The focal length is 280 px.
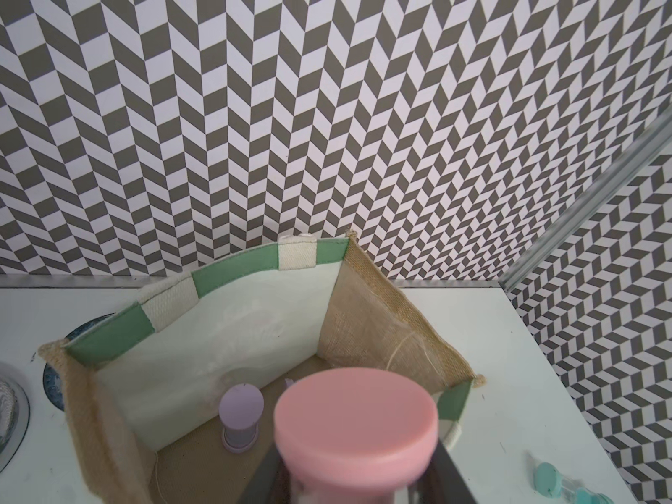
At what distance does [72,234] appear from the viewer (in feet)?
1.272

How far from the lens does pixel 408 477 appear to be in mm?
64

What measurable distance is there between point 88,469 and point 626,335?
2.647 ft

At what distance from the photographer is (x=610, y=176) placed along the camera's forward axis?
1.834ft

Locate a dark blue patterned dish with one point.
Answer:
(54, 383)

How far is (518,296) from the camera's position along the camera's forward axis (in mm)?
756

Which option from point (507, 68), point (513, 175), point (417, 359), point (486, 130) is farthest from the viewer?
point (513, 175)

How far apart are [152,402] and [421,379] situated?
258 millimetres

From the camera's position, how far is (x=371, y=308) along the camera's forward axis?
12.38 inches

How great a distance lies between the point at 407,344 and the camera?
0.939ft

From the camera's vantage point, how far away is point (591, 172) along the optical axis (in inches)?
21.86

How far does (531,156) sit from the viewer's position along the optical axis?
490 millimetres

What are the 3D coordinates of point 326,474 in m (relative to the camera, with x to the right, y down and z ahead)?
(-0.002, 0.046, 0.061)

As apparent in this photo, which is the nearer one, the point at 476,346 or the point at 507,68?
the point at 507,68

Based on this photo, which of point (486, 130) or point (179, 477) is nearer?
point (179, 477)

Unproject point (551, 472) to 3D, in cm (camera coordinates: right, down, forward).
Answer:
(33.0, 31.7, 42.4)

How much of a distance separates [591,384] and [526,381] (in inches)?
6.90

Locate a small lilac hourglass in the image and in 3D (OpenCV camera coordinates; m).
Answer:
(240, 418), at (-0.097, 0.161, 0.281)

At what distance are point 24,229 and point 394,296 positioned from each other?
0.482 m
